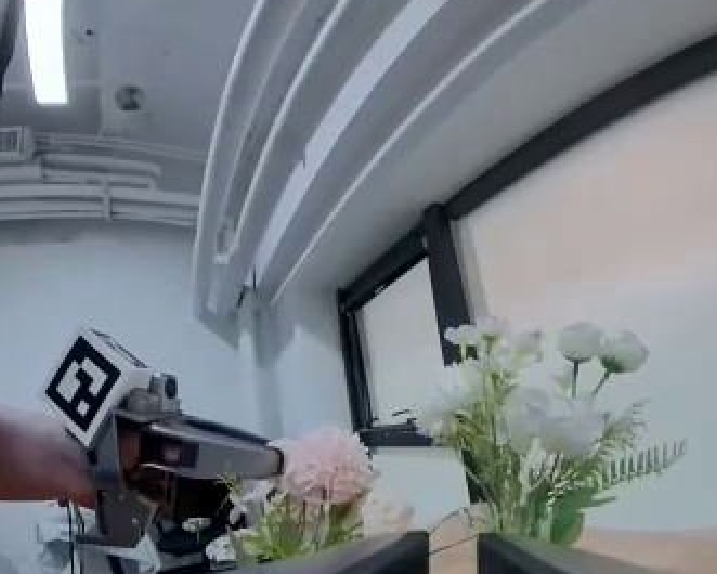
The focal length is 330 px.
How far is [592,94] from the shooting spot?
0.76 metres

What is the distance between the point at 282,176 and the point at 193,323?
1634 millimetres

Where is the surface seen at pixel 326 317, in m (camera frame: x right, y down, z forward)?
(-0.187, 0.168, 1.916)

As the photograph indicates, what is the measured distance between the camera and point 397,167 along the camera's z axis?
1096mm

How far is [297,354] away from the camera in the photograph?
1801mm

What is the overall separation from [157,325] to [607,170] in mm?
2772

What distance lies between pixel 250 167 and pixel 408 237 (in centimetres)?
165.8

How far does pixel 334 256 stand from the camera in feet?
5.41

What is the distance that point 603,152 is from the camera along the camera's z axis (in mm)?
777

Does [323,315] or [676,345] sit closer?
[676,345]

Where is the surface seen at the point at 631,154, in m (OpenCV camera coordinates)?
(0.692, -0.412, 0.702)

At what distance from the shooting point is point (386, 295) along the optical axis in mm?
1649

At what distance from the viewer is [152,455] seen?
8.43 inches

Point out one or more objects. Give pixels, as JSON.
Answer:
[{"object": "white flowers", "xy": [540, 399]}]

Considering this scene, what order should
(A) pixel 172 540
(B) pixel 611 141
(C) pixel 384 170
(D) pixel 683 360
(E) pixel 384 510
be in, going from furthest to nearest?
1. (A) pixel 172 540
2. (C) pixel 384 170
3. (B) pixel 611 141
4. (D) pixel 683 360
5. (E) pixel 384 510

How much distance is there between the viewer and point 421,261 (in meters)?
1.41

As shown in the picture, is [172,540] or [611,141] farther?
[172,540]

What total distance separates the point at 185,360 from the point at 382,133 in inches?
81.60
